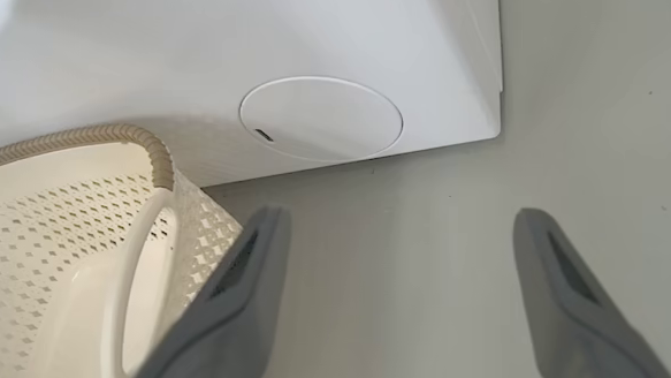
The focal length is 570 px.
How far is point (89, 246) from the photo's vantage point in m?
0.529

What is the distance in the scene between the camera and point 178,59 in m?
0.313

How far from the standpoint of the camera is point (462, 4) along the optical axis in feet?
0.954

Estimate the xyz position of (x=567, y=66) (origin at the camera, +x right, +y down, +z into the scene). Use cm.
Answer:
(16.5, -8.7, 38.0)

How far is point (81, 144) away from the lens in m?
0.395

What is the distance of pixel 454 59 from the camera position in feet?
0.958

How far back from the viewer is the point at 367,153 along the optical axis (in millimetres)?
400

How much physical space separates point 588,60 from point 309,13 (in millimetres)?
218

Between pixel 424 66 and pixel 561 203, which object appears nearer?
pixel 424 66

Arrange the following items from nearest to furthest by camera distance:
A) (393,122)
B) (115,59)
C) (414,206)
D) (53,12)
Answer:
1. (53,12)
2. (115,59)
3. (393,122)
4. (414,206)

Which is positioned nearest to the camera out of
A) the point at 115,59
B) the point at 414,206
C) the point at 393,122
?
the point at 115,59

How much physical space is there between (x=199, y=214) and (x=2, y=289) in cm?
26.3

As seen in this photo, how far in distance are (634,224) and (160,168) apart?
27.9cm

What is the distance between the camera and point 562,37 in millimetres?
390

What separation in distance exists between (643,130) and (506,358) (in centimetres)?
16.5

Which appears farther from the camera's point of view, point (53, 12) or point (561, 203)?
point (561, 203)

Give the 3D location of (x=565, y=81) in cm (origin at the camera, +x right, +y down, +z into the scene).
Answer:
(16.2, -7.5, 37.7)

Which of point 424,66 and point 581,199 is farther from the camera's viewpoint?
point 581,199

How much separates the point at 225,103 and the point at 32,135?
163 millimetres

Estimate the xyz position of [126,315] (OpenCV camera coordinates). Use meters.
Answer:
(-0.100, 0.060, 0.286)

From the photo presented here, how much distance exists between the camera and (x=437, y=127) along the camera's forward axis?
0.357m

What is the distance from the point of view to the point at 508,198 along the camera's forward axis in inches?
14.44

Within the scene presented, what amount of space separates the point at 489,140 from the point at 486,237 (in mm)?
70
